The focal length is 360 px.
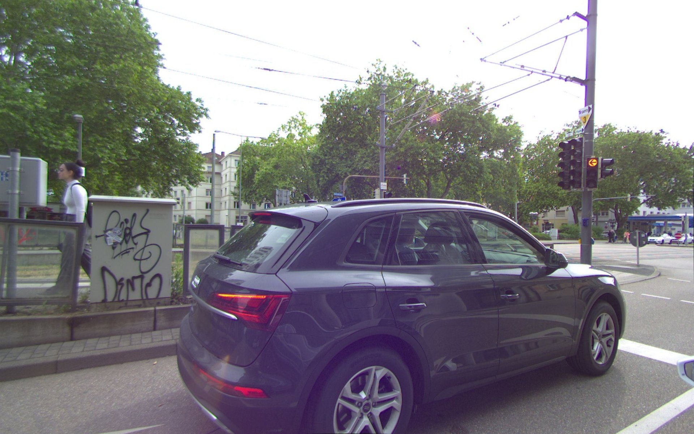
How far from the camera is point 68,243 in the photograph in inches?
149

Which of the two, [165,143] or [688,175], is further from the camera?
[688,175]

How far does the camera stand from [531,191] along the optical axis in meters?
72.4

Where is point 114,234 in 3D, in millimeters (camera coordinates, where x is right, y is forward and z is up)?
(-2653, 4005, -160)

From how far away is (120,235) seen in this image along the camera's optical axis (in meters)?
4.05

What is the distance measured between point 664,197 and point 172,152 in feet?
247

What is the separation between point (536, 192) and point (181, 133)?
2659 inches

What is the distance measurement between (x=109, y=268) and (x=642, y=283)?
10.8m

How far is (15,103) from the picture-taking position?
19292mm

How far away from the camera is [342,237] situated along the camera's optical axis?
2.24m

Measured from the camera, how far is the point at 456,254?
267 centimetres

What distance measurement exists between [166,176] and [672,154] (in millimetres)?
73123

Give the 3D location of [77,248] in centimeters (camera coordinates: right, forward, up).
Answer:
(-343, 449, -35)

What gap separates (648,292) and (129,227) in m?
9.79

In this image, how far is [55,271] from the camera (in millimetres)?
4384

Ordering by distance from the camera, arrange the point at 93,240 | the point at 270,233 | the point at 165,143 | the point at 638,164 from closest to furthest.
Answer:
1. the point at 270,233
2. the point at 93,240
3. the point at 165,143
4. the point at 638,164

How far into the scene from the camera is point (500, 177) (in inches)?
1811

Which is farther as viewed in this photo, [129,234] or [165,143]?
[165,143]

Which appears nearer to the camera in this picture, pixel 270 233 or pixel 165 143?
pixel 270 233

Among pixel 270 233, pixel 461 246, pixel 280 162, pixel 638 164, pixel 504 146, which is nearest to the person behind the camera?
pixel 461 246

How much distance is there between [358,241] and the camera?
8.22 feet

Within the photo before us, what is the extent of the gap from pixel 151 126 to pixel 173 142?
206 centimetres

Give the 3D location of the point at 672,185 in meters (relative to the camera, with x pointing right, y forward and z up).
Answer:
(53.36, 58.87, 5.42)
